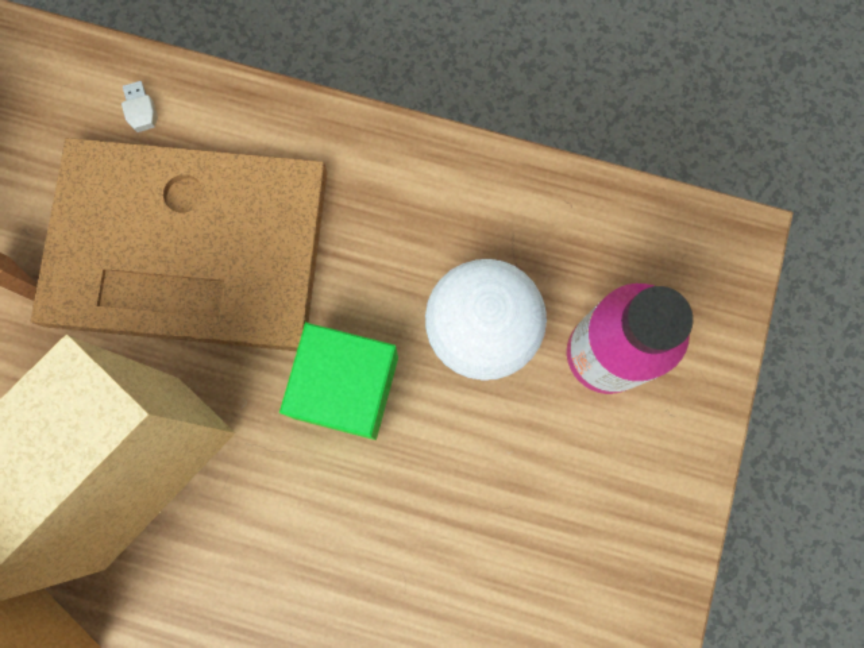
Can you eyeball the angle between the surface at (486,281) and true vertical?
~63°
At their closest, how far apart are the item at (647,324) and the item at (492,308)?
~18 mm
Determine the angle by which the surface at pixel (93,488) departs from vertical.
~0°
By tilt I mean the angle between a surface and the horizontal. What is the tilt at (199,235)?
~0°
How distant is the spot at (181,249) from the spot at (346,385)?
~134 mm
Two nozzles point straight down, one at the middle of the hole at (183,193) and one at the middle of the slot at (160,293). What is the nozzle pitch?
~61 mm
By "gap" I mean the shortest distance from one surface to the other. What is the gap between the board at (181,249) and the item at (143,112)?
~13 mm
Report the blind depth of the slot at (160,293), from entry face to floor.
~4 mm
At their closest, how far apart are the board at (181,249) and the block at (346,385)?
~5 mm
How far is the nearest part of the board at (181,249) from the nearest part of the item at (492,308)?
~71 mm
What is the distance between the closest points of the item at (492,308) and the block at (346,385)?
~19 mm
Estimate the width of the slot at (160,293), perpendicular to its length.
~22 mm
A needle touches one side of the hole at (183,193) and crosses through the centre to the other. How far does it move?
~24 mm
